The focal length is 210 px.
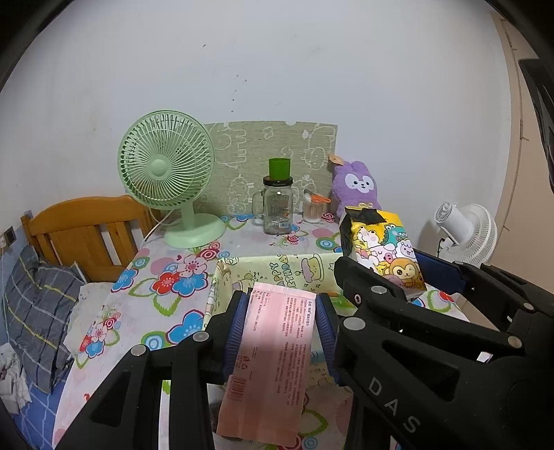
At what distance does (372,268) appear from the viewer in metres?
0.119

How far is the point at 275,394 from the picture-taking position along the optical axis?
78 mm

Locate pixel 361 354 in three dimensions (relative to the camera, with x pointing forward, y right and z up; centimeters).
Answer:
(4.9, 2.2, -3.1)

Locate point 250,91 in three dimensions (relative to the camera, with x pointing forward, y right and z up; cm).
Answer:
(47.0, -7.7, 40.7)

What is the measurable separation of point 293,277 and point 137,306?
0.929 feet

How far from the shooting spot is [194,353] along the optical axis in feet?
0.202

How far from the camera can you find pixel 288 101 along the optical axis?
49.5 cm

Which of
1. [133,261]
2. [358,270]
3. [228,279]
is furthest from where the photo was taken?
[133,261]

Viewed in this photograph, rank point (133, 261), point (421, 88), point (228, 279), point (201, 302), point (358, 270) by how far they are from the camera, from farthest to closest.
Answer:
point (421, 88), point (133, 261), point (201, 302), point (228, 279), point (358, 270)

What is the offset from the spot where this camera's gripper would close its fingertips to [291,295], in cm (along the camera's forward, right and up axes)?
(-1.3, 0.7, 0.5)

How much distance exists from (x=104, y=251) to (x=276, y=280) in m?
0.767

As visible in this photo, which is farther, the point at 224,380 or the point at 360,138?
the point at 360,138

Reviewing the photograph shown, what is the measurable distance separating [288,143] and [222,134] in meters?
0.190

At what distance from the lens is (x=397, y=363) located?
42mm

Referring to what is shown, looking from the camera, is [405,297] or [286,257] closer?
[405,297]

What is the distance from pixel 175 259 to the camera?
17.36 inches

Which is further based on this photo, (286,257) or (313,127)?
(313,127)

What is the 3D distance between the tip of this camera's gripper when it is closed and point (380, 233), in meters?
0.081

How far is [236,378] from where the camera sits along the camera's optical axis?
0.268 ft

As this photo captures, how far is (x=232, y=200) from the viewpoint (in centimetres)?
62.8

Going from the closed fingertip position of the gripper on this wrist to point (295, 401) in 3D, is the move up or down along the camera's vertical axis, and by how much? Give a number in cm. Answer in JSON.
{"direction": "down", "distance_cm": 3.8}

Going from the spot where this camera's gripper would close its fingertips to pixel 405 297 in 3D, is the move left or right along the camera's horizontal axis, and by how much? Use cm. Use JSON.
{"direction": "right", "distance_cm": 5.3}

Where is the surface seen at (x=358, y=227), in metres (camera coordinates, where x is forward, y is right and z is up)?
(0.138, 0.054, 0.010)

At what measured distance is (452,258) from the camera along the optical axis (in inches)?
23.46

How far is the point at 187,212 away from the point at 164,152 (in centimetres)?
19.8

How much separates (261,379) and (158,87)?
695mm

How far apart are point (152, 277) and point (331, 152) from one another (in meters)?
0.573
